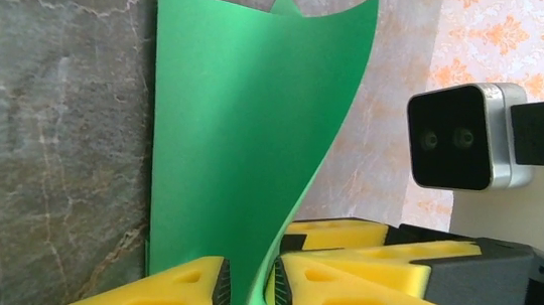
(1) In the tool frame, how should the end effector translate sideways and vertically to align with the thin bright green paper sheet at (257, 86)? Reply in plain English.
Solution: The sideways and vertical offset from the gripper's axis to the thin bright green paper sheet at (257, 86) is 0.001 m to the right and 0.034 m up.
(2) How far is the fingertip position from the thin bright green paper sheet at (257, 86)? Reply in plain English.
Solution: Straight-line range from the fingertips to the thin bright green paper sheet at (257, 86): 0.050 m.
